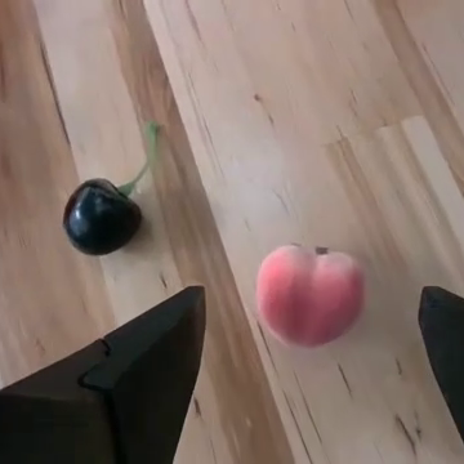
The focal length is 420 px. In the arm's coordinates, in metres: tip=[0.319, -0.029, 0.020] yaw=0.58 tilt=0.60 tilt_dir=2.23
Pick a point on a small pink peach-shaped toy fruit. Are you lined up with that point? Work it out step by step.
Small pink peach-shaped toy fruit: pixel (311, 279)
Going straight down, the gripper lands at: (321, 311)
Offset right in the image ≈ -0.003 m
Offset up in the image ≈ 0.009 m
Image right, in the arm's axes = (cos(yaw), sin(yaw)) = (cos(0.58), sin(0.58)) = (0.836, 0.548)
Image up, in the arm's axes = (-sin(yaw), cos(yaw)) = (-0.548, 0.836)
Move = offset right × image right + offset up × image up = -0.003 × (0.836, 0.548) + 0.009 × (-0.548, 0.836) = (-0.007, 0.006) m
Target = tip + move = (0.319, -0.029) + (-0.007, 0.006) = (0.312, -0.023) m
Distance to move = √((-0.007)² + 0.006²) = 0.009 m
Lined up (within 0.02 m)? 0.009 < 0.02, so yes
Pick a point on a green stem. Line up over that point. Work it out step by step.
Green stem: pixel (154, 152)
Going straight down, the gripper lands at: (321, 311)
Offset right in the image ≈ -0.061 m
Offset up in the image ≈ 0.060 m
Image right, in the arm's axes = (cos(yaw), sin(yaw)) = (cos(0.58), sin(0.58)) = (0.836, 0.548)
Image up, in the arm's axes = (-sin(yaw), cos(yaw)) = (-0.548, 0.836)
Move = offset right × image right + offset up × image up = -0.061 × (0.836, 0.548) + 0.060 × (-0.548, 0.836) = (-0.084, 0.017) m
Target = tip + move = (0.319, -0.029) + (-0.084, 0.017) = (0.235, -0.012) m
Distance to move = √((-0.084)² + 0.017²) = 0.086 m
Already lined up (within 0.02 m)? 0.086 ≥ 0.02, so no
